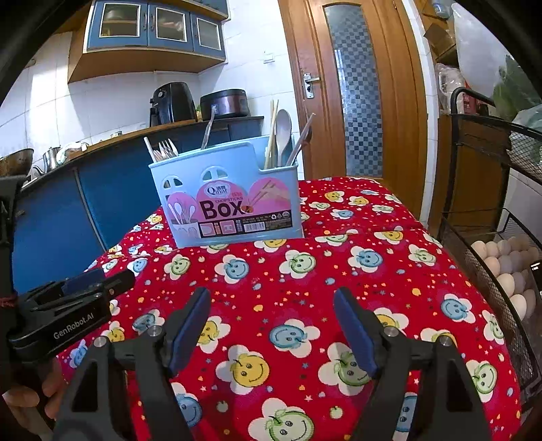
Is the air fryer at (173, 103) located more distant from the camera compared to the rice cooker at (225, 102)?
no
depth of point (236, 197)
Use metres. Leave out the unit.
0.240
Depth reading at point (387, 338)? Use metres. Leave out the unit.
0.067
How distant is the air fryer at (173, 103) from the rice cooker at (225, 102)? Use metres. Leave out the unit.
0.356
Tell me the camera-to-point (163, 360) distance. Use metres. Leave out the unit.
0.060
